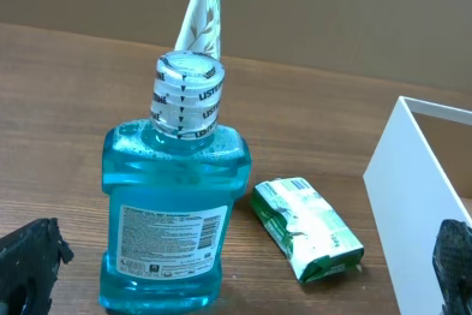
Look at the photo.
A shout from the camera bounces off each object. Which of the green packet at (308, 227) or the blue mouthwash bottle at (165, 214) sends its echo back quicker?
the blue mouthwash bottle

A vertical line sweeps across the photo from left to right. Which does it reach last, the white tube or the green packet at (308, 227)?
the green packet

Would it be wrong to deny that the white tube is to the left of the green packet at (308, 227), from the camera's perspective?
yes

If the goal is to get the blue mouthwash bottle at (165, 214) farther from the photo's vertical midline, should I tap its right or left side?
right

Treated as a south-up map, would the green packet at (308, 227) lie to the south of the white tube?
no

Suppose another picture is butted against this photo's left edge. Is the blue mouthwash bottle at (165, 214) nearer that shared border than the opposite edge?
yes

